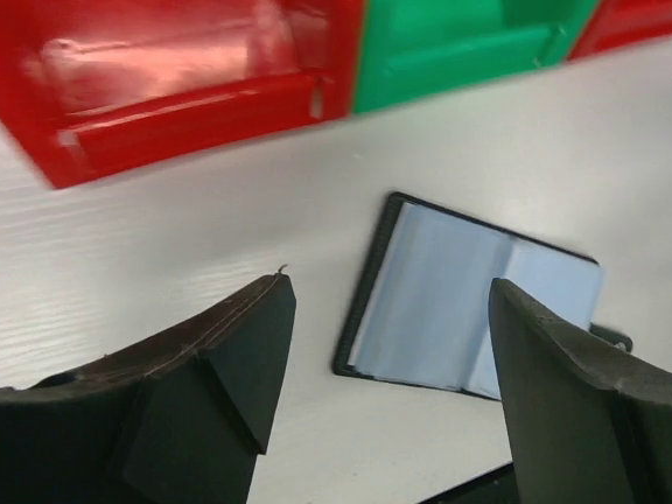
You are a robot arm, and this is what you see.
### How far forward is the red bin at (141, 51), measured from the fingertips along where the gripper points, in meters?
around 0.106m

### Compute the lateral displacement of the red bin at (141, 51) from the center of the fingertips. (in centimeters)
left: 10.5cm

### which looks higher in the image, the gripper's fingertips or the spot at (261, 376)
the gripper's fingertips

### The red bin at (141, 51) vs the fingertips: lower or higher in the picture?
higher

